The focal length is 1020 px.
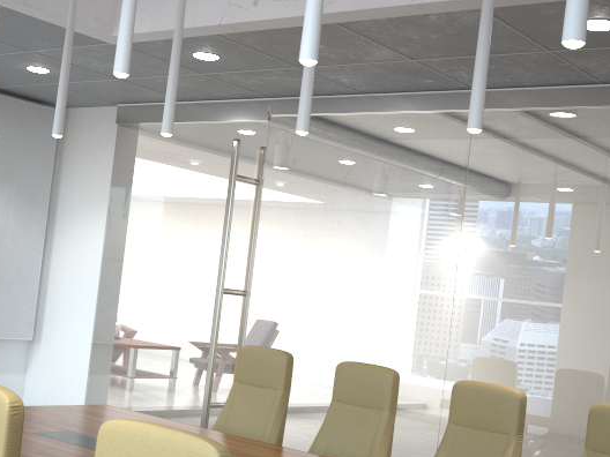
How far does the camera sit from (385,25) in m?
6.47

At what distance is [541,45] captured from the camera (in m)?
6.59

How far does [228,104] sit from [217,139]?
34 centimetres

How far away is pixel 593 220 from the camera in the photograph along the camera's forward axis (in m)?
7.40

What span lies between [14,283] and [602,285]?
19.6 ft

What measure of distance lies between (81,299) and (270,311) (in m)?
2.52

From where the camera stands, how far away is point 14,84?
9.89m

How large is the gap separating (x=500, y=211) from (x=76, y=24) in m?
3.40

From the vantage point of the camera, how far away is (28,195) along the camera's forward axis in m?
10.5

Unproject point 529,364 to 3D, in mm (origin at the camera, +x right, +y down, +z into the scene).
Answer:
(1622, 986, 7546)

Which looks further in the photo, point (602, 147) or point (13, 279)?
point (13, 279)

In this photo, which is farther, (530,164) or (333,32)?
(530,164)

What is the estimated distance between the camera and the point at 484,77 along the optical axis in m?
4.86

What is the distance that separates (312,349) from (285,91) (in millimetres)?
2221

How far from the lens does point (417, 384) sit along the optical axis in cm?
806

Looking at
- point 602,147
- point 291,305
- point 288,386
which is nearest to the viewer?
point 288,386

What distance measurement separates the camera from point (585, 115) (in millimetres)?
7535

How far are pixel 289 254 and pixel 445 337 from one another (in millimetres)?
1671

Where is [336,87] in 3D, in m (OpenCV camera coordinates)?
(0.25, -1.16, 8.46)

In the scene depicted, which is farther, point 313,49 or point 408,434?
point 408,434

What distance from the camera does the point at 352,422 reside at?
6237 mm

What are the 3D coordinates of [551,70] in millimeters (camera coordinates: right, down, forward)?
(1683, -1079, 7212)

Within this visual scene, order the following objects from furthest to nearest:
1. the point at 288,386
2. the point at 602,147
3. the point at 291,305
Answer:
1. the point at 291,305
2. the point at 602,147
3. the point at 288,386
